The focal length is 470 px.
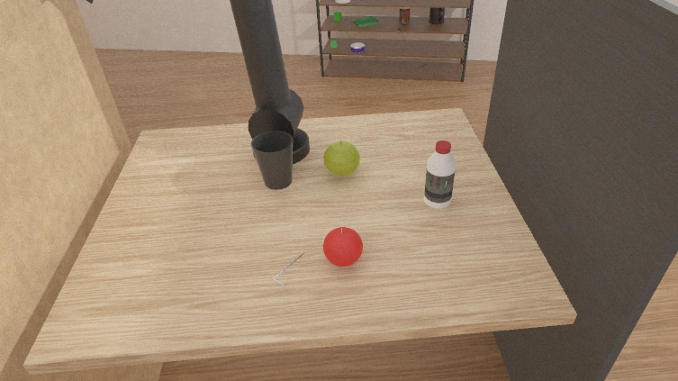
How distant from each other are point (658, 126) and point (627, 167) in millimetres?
95

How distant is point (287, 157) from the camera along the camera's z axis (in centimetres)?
101.9

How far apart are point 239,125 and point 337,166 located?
1.287 ft

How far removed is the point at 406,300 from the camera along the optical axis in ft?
2.630

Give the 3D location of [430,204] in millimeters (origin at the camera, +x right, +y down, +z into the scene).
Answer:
(193, 28, 988)

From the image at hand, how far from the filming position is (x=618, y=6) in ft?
2.418

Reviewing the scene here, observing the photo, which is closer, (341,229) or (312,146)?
(341,229)

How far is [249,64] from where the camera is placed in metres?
1.019

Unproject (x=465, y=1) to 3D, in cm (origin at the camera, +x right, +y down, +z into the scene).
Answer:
(71.3, -107.0, 267.2)

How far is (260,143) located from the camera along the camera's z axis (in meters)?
1.058

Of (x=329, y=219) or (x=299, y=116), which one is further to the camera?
(x=299, y=116)

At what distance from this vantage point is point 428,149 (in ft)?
3.832

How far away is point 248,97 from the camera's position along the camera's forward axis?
9.260ft

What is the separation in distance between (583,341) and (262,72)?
0.855 metres

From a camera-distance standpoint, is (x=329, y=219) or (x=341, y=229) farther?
(x=329, y=219)

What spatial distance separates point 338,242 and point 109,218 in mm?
521

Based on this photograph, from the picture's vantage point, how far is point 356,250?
836 mm
